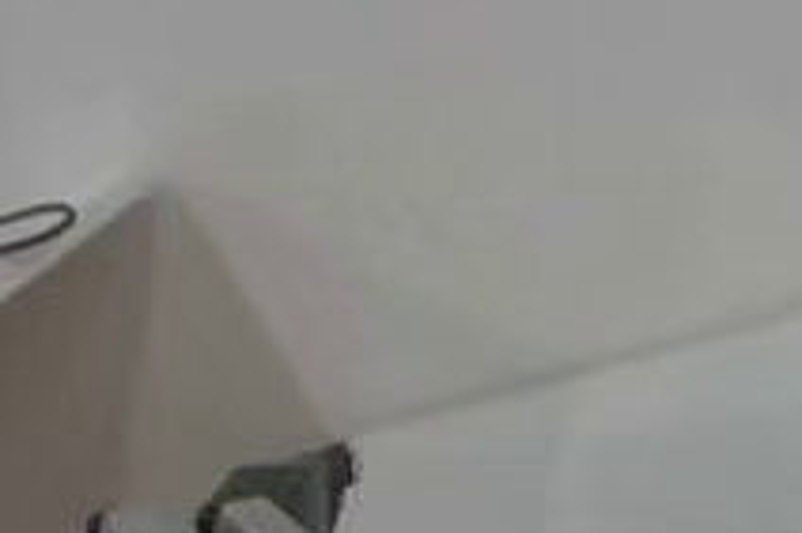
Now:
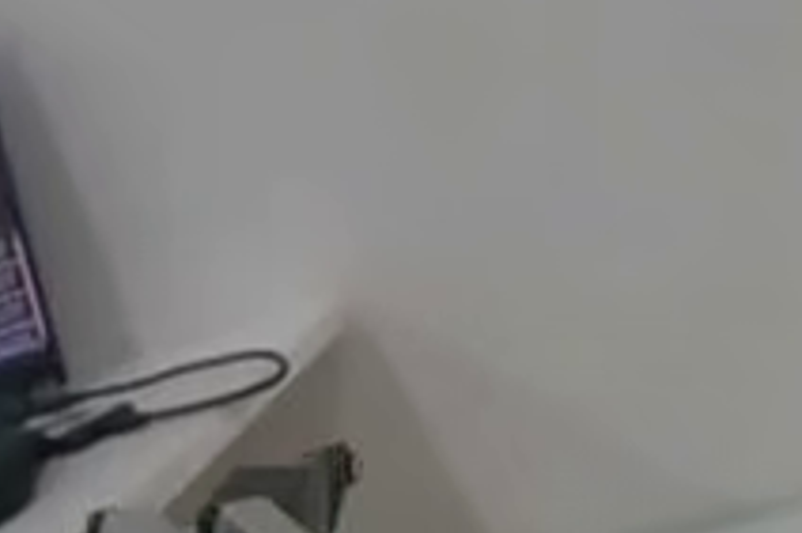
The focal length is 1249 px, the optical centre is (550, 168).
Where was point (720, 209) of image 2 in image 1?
[530, 63]
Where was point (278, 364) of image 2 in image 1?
[67, 214]
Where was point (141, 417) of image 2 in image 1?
out of view
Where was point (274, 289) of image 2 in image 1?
[80, 152]
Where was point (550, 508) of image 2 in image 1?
[368, 367]
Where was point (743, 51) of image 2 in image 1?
out of view
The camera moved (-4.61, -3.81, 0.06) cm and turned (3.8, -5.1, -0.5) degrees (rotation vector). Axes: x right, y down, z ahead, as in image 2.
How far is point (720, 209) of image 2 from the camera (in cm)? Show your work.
Same point in image 1: (530, 63)
Lens distortion: small
Without the rotation = (530, 63) rotated by (-3.8, 5.1, 0.5) degrees = (642, 146)
Disparity in x = 642 - 720 = -78 px
Pixels from centre = 642 - 550 = 92 px
Depth = (focal length * move right - pixels from centre * move ahead) / disparity = (1249 * (-4.61) - 92 * 0.06) / (-78) = (-5757.89 - 5.52) / (-78) = -5763.41 / (-78) = 73.9 cm
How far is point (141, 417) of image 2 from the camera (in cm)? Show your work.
Same point in image 1: out of view, so can't triangulate
Estimated depth: about 64.3 cm
